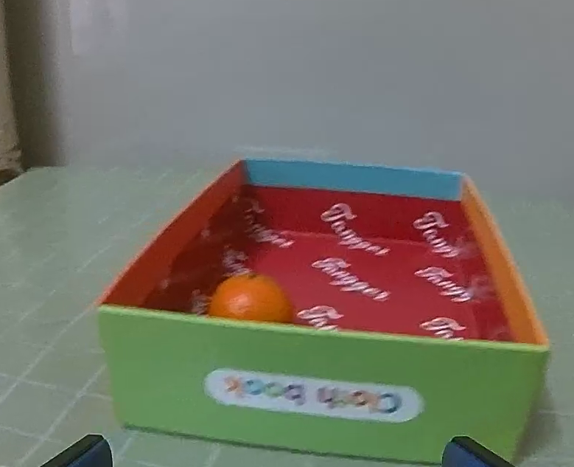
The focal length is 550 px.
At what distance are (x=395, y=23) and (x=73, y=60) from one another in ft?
1.309

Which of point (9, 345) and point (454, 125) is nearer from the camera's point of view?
point (9, 345)

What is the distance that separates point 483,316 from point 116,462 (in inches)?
7.78

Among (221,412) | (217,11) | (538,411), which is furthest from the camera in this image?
(217,11)

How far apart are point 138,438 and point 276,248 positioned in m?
0.202

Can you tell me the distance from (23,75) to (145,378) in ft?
2.066

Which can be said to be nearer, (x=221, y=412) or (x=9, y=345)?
(x=221, y=412)

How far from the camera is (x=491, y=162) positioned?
57.4 centimetres

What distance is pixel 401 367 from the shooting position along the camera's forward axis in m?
0.177

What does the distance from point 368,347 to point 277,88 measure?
477mm

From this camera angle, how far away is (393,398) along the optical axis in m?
0.183

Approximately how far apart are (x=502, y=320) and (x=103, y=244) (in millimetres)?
290

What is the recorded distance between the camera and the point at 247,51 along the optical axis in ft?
1.974

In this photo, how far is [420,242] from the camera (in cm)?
40.0

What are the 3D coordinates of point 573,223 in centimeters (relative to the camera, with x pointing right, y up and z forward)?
(26.6, 1.7, 46.5)

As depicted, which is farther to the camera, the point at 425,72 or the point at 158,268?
the point at 425,72

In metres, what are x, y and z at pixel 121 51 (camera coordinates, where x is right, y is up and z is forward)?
(-0.201, 0.229, 0.635)

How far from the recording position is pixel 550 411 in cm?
22.3

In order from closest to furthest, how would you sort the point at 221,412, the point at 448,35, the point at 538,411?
the point at 221,412
the point at 538,411
the point at 448,35

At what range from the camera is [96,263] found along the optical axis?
0.365m

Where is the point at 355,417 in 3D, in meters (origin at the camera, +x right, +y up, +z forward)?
(0.025, -0.066, 0.189)

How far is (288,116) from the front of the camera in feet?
2.017

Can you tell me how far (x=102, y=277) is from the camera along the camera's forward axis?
1.132 ft
